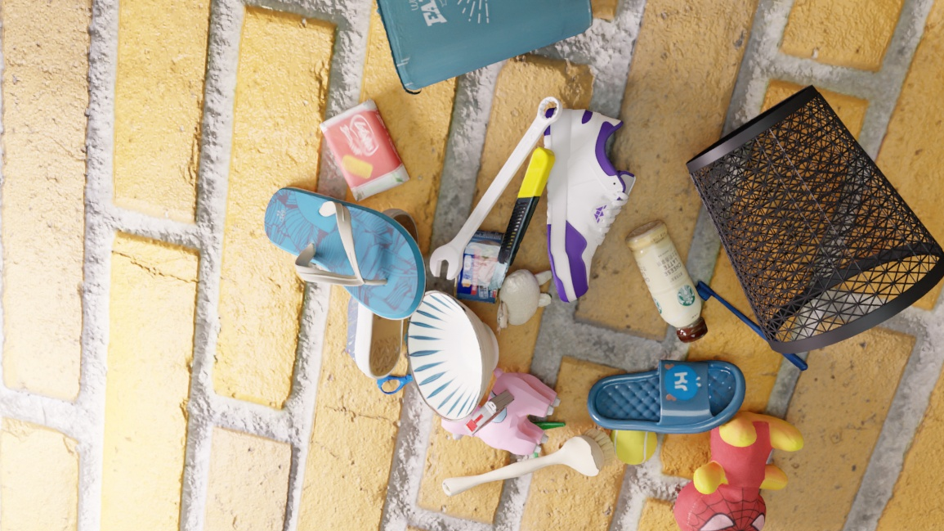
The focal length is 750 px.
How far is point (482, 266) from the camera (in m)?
0.977
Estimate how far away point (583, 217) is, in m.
0.903
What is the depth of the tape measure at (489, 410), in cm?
98.2
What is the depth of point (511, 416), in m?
1.012
